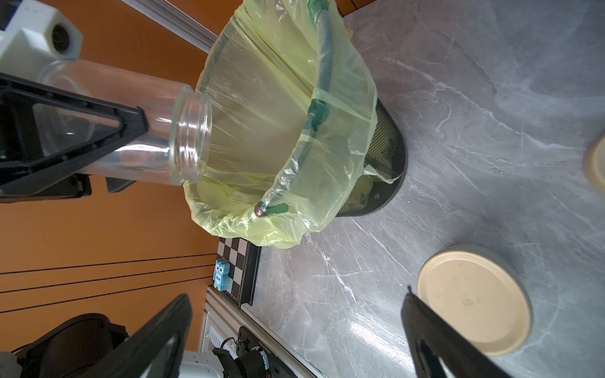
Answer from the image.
> For the TCP to reach the bagged bin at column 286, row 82, what translation is needed in the TCP frame? Report lengths in cm.
1.6 cm left; 7.5 cm up; 26.5 cm forward.
